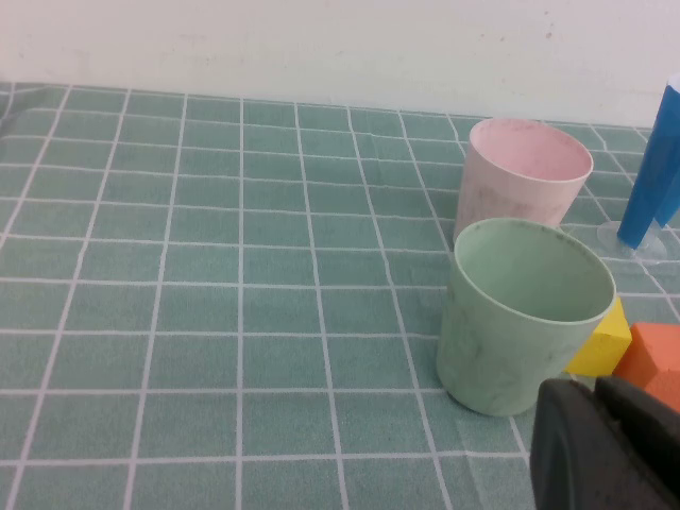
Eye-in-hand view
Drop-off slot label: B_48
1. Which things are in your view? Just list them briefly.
Two cups, yellow and orange blocks, a blue object, a gridded surface, part of a dark gripper.
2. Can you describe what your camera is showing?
A green cup and a pink cup stand on a dark green surface with pale grid lines, next to yellow and orange blocks and a blue object, with a dark gripper part at the lower right.
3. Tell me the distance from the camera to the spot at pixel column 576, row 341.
315 mm
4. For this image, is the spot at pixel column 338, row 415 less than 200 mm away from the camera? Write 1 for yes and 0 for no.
0
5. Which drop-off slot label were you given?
The drop-off slot label is B_48.
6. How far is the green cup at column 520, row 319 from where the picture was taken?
300 mm
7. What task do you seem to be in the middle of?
I can't tell for certain, but I may be about to handle the cups or blocks on the gridded surface.
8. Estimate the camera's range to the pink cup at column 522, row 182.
402 mm
